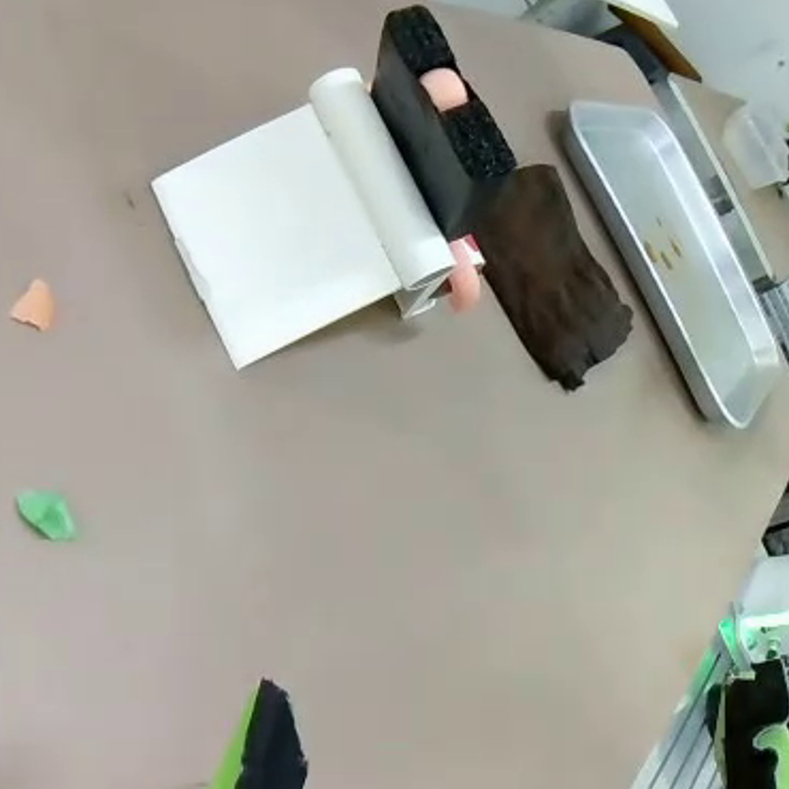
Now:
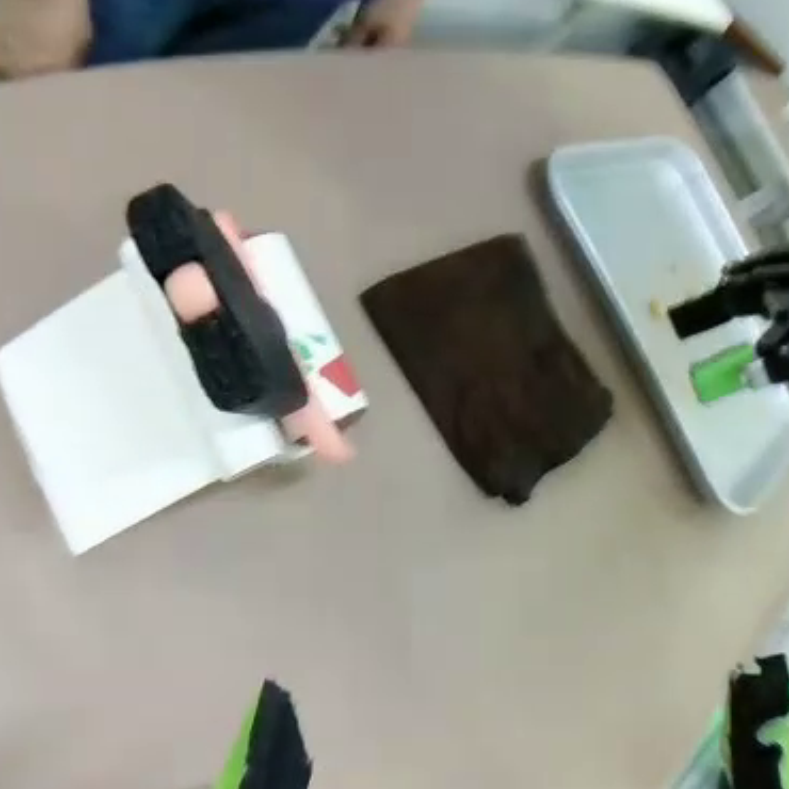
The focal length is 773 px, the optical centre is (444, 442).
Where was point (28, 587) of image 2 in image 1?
[191, 394]
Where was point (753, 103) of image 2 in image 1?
[684, 102]
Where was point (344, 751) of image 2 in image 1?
[463, 584]
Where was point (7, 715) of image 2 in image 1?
[171, 519]
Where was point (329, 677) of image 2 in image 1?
[447, 512]
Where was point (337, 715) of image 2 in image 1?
[456, 549]
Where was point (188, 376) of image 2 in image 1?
[382, 192]
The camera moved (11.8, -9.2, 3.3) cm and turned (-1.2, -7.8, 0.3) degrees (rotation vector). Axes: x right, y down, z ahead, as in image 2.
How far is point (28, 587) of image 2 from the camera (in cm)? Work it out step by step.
Same point in image 1: (191, 394)
Lens distortion: too large to triangulate
Depth by eye ≈ 30.3 cm
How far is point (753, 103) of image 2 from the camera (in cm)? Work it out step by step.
Same point in image 1: (684, 102)
Lens distortion: too large to triangulate
Depth by eye ≈ 162.9 cm
